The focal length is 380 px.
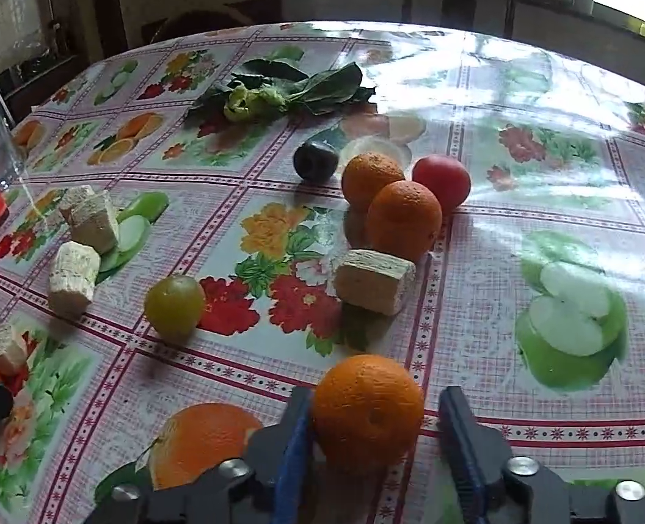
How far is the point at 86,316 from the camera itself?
0.172m

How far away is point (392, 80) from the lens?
30.7 cm

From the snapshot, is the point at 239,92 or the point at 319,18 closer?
the point at 239,92

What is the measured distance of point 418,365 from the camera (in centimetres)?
13.5

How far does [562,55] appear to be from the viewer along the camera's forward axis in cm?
33.2

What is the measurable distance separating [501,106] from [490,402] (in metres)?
0.244

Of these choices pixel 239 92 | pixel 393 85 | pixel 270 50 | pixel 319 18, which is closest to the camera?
pixel 239 92

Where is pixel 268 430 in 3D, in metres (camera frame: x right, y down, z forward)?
(-0.016, 0.045, 0.093)

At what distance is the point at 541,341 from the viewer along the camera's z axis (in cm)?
12.7

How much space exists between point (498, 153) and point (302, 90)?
175 mm

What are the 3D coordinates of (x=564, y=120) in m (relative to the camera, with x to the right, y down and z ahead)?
(0.189, -0.122, 0.243)

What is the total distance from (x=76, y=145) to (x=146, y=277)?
29.9cm

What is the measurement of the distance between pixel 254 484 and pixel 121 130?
0.392 m

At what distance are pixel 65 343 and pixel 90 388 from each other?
0.125ft

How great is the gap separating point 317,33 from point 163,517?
45.8cm

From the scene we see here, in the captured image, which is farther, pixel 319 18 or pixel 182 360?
pixel 319 18

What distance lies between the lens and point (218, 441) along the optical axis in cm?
12.1

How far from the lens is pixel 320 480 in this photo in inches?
4.28

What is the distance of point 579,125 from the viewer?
23.7cm

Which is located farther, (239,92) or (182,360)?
(239,92)

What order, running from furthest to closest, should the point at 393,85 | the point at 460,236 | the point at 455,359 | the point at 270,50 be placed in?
the point at 270,50 > the point at 393,85 > the point at 460,236 > the point at 455,359

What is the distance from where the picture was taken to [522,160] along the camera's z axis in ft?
0.725

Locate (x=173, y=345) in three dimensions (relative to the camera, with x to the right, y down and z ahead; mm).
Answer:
(-67, 35, 154)
